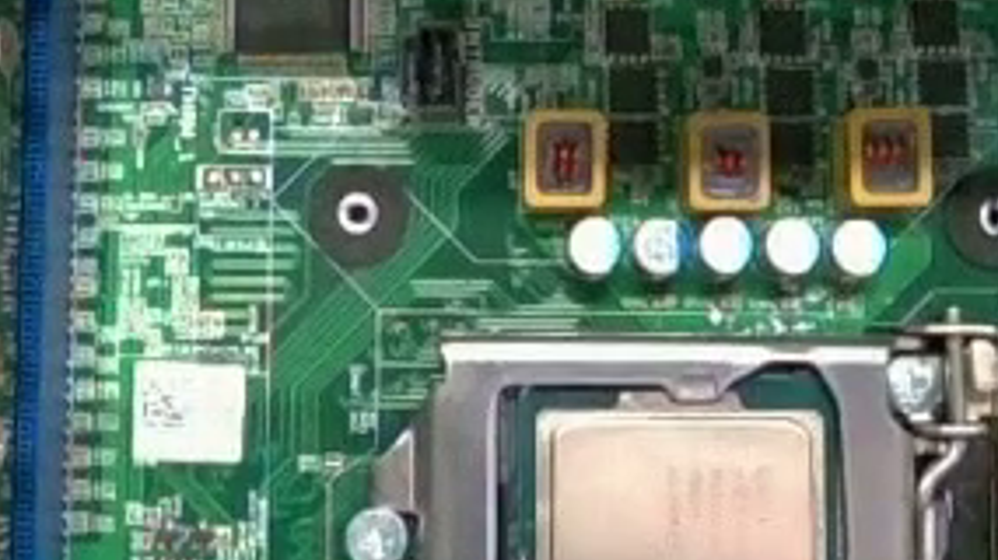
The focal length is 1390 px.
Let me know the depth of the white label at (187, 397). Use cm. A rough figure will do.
16
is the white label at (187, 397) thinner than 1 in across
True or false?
true
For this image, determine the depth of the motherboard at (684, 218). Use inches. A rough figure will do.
6
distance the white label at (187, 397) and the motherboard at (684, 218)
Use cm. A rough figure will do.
6
